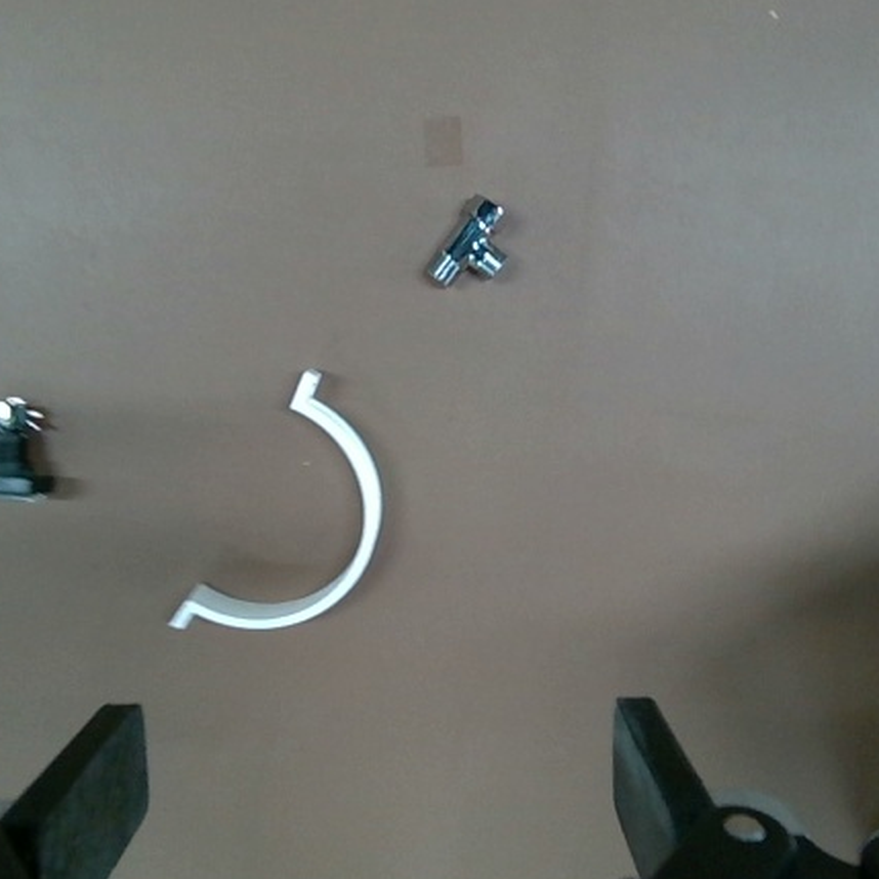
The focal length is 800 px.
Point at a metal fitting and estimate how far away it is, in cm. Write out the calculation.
Position in the image: (472, 250)
Edge pixels: (454, 236), (501, 266)
Size in the image = sqrt((501 - 454)^2 + (266 - 236)^2) = 56 px
True size: about 3.4 cm
Distance = focal length * true size / size in the image = 800 * 3.4 / 56 = 48.6 cm
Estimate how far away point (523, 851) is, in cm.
56.8
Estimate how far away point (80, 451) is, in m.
0.528
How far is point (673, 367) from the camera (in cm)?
51.4
